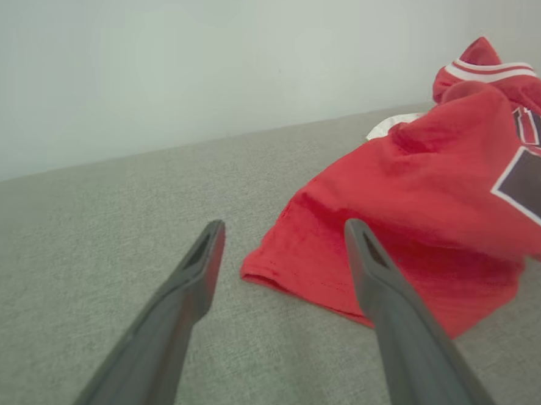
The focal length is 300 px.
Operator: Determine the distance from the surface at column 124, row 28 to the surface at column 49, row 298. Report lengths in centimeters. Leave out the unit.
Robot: 34.6
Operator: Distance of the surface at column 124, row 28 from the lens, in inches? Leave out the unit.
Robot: 14.8
